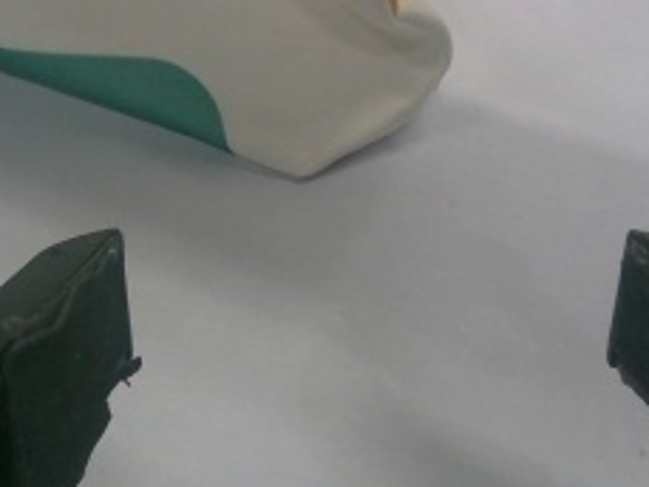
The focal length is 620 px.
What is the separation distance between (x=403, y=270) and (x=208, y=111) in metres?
0.074

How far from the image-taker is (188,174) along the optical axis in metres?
0.189

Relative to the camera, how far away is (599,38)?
22.7 cm

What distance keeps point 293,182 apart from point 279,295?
39mm

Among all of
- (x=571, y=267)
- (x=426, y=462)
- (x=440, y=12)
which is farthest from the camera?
(x=440, y=12)

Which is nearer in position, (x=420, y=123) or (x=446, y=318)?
(x=446, y=318)

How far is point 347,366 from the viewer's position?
0.502 feet

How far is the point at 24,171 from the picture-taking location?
0.189 m

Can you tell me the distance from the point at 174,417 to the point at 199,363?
0.56 inches

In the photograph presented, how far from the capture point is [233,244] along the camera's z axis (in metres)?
0.174

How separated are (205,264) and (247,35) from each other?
2.49 inches

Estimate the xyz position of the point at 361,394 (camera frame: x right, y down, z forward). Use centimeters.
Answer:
(0.9, 3.6, 14.9)

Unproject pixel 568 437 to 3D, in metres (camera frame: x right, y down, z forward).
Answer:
(0.056, 0.045, 0.143)

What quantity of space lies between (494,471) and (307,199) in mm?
89

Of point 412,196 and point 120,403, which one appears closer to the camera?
point 120,403

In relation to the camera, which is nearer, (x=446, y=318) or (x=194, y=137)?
(x=446, y=318)

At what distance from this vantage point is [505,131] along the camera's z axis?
199 millimetres

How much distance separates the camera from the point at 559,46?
8.82 inches

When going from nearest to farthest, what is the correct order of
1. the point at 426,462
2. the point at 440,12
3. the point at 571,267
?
the point at 426,462 < the point at 571,267 < the point at 440,12

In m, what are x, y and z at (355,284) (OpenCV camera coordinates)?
(0.008, 0.011, 0.167)

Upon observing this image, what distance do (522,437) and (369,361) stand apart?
0.039 meters

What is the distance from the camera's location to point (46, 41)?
183 millimetres

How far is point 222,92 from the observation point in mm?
176
